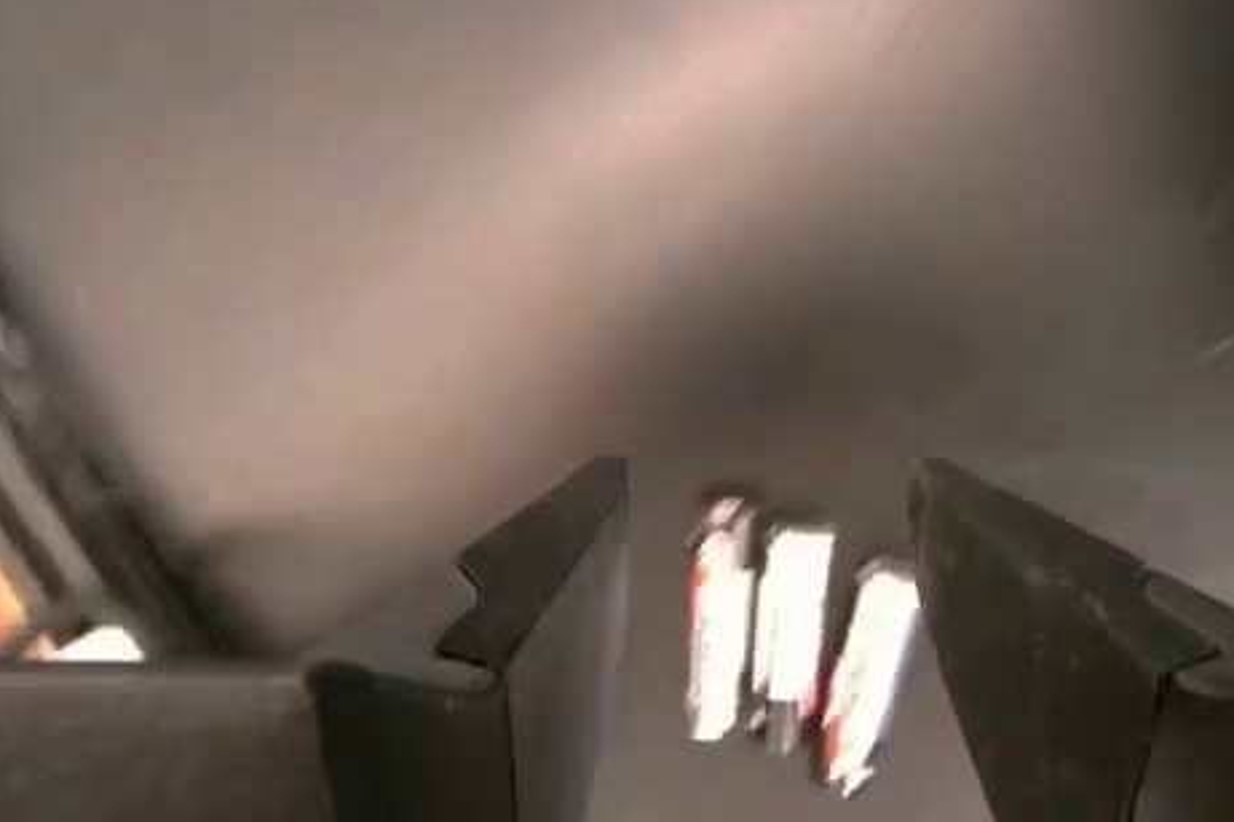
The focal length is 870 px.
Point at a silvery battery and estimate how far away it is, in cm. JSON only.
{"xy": [884, 611], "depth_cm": 19.6}
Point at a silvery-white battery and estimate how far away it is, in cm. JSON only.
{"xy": [801, 542], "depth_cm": 19.7}
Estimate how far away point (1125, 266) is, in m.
0.186
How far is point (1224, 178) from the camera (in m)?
0.183
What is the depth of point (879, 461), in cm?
19.4
